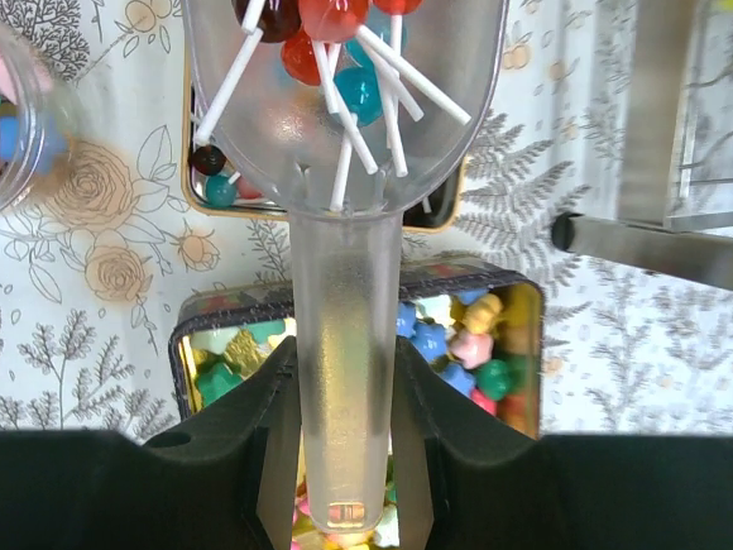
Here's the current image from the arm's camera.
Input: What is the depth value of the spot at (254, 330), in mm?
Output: About 233 millimetres
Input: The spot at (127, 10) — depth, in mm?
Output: About 209 millimetres
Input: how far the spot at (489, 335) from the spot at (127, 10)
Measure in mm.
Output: About 235 millimetres
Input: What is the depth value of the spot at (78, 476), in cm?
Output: About 3.2 centimetres
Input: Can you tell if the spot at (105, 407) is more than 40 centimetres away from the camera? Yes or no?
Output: No
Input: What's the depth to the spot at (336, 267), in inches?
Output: About 4.2 inches
